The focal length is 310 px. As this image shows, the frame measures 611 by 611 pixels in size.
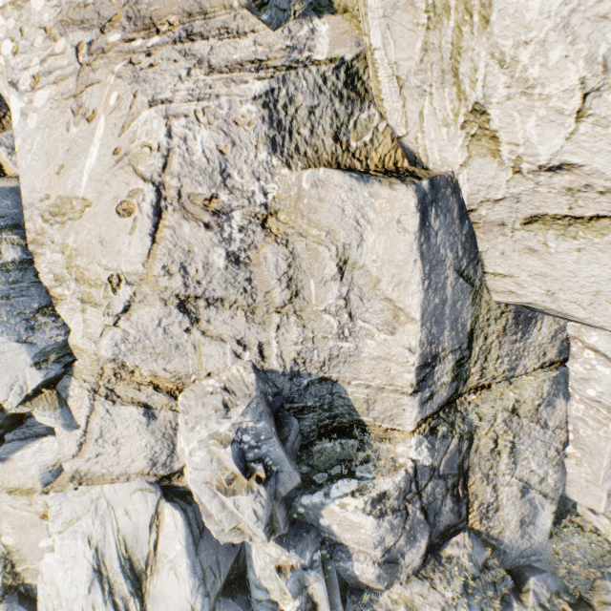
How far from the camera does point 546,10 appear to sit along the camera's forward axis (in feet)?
11.0

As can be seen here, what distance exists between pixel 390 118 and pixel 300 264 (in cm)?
316

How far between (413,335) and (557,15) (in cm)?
469

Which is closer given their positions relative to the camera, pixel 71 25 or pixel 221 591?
pixel 71 25

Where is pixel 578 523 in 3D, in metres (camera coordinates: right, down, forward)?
(9.10, 7.29, 10.20)

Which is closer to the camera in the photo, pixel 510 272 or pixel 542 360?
pixel 510 272

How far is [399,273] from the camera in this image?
5734 mm

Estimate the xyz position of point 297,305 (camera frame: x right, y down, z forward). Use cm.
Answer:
(-17, -1, 651)

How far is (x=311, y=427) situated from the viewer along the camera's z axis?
7.38m

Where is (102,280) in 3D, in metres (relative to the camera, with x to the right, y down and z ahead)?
(-4.22, -0.53, 6.36)

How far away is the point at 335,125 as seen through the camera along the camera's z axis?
5668mm

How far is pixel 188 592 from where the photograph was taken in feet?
23.2

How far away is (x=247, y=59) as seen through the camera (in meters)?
5.51

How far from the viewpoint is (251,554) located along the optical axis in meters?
7.84

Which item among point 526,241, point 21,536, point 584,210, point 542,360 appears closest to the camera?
point 584,210

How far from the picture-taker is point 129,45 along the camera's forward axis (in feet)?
19.1

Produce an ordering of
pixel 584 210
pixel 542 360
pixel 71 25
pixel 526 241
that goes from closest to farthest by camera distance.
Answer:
pixel 584 210, pixel 526 241, pixel 71 25, pixel 542 360

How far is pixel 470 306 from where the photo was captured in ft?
21.7

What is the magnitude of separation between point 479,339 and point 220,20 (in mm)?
8360

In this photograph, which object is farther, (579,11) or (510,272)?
(510,272)

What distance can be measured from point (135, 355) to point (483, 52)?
786cm

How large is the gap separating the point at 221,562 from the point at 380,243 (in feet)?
28.2

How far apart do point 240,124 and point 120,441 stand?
7.40 metres
